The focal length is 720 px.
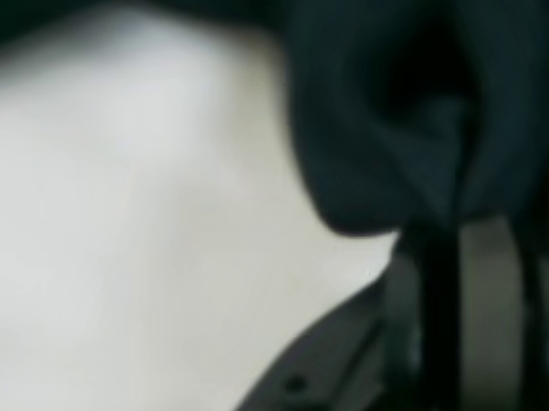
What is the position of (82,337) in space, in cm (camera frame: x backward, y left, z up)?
(-31.2, 7.4, -5.4)

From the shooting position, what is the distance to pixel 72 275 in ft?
1.023

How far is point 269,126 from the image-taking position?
26.1cm

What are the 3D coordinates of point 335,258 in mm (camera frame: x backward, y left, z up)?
(-248, -21, -18)

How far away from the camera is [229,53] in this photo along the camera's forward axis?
270mm

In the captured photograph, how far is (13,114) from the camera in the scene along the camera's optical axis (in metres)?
0.326

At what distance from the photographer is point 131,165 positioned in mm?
294

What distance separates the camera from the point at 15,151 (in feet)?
1.070

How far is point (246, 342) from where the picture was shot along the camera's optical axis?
270 mm

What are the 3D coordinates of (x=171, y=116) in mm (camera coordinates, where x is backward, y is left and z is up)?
(-283, 34, 30)

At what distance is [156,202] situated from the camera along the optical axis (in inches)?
11.34

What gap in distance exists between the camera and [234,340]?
273mm
